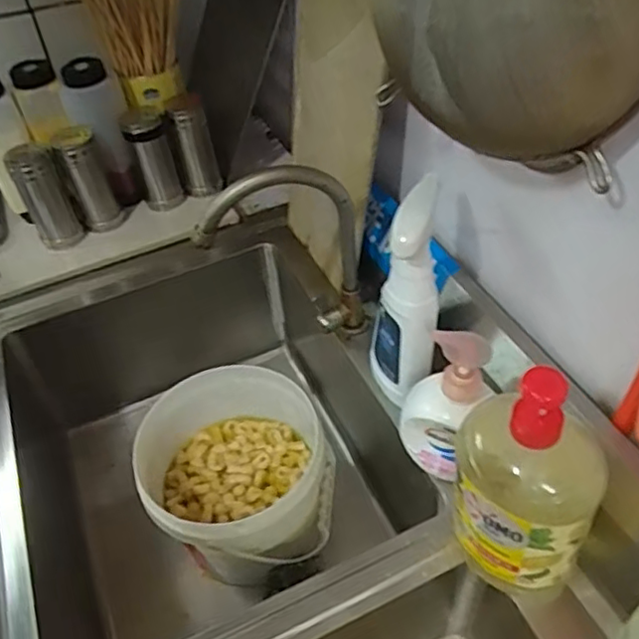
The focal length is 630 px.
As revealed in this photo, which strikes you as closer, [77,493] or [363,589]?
[363,589]

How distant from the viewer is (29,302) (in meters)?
1.161

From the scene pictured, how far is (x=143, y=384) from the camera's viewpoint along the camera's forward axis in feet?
4.484

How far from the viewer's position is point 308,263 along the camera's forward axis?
1.231 meters

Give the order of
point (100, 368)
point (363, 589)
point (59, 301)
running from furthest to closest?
point (100, 368)
point (59, 301)
point (363, 589)

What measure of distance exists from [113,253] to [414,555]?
86.0 cm

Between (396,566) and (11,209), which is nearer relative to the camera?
(396,566)

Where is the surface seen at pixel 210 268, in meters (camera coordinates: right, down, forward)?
(-0.207, -0.096, 1.189)

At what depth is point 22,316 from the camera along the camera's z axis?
1.124 meters

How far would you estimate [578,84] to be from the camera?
0.437 metres

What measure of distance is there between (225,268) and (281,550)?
0.545 meters

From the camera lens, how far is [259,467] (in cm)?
92.5

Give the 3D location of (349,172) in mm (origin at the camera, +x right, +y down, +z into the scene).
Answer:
(50, -245, 1044)

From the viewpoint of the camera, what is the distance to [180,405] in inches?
37.79

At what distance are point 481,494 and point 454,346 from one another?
0.490 ft

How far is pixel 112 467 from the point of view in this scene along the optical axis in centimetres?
119.4

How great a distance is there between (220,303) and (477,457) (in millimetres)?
819

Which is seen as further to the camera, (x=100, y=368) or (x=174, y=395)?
(x=100, y=368)

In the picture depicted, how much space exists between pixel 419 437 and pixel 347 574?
0.513 ft

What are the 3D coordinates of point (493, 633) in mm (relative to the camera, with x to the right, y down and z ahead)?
(229, 414, 832)

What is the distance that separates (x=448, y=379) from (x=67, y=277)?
2.809 feet

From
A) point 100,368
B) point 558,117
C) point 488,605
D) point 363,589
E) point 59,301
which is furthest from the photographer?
point 100,368

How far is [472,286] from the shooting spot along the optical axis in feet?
2.431
